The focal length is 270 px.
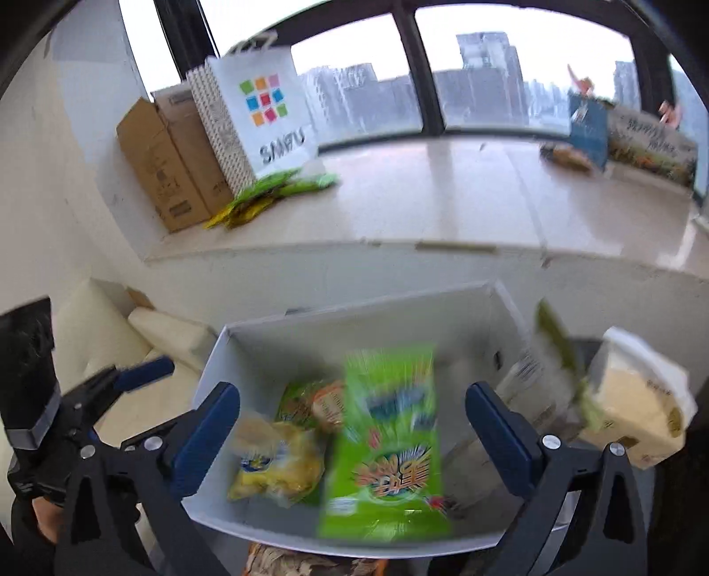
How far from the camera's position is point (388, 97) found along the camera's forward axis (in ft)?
2.012

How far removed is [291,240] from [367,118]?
0.600 metres

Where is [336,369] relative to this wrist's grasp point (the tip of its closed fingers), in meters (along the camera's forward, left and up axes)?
(0.188, 0.016, -0.037)

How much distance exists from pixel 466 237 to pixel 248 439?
11.84 inches

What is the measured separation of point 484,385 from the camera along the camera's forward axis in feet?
0.318

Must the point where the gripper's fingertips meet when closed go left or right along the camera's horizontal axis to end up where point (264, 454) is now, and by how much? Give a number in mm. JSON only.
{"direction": "left", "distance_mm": 80}

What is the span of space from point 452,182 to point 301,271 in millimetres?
269

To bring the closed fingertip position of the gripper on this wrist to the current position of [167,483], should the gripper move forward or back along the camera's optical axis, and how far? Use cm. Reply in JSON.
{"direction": "back", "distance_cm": 7.8}

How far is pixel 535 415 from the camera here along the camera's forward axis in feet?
0.358

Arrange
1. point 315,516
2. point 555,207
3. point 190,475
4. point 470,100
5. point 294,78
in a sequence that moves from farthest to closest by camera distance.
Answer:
point 294,78 → point 470,100 → point 555,207 → point 315,516 → point 190,475

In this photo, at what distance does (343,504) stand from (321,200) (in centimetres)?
43.7

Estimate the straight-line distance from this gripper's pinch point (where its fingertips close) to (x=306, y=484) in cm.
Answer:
15.0

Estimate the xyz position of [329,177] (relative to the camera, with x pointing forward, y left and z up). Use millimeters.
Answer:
(489, 39, 251)

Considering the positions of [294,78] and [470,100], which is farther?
[294,78]

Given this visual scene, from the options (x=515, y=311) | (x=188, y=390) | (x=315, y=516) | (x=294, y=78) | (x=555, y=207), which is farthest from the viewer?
(x=188, y=390)

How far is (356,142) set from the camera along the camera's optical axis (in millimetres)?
735

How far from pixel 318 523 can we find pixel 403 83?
36.62 inches

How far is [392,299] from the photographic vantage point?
0.244 meters

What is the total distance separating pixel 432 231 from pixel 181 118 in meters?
0.629

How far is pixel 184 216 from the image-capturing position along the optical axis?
0.618 m

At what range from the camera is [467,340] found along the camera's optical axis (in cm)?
26.7

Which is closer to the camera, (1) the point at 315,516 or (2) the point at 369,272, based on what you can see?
(1) the point at 315,516

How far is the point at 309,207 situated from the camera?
44.1 centimetres

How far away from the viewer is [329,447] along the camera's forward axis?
24.8 centimetres

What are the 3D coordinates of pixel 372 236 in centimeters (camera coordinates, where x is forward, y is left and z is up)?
(31.2, -2.7, 8.2)

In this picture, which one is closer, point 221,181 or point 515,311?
point 515,311

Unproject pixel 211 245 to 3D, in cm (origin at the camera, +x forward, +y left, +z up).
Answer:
(46.8, 26.6, 11.8)
